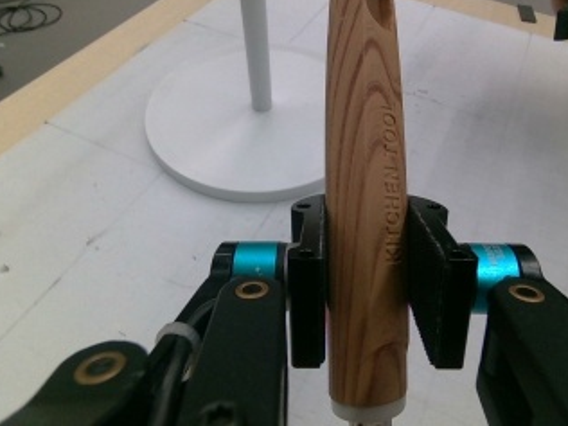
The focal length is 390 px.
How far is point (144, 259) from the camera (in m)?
0.28
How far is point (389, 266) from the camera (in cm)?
9.2
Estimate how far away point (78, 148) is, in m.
0.34
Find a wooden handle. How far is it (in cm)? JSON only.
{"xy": [365, 121], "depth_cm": 9.3}
